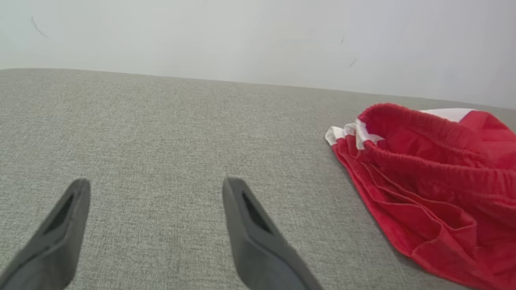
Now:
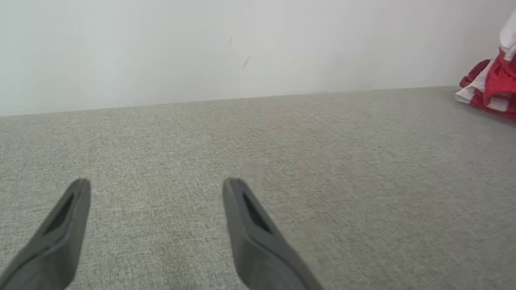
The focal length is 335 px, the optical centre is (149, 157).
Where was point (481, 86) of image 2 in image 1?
out of view
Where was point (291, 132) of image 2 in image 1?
hidden
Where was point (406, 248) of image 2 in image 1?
hidden
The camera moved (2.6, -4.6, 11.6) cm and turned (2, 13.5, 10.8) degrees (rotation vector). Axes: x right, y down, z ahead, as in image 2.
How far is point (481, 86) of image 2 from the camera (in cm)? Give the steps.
Match in image 1: out of view, so can't triangulate
Estimated depth: about 34.5 cm
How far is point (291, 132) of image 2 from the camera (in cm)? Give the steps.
Match in image 1: hidden, so can't triangulate
Estimated depth: about 27.3 cm
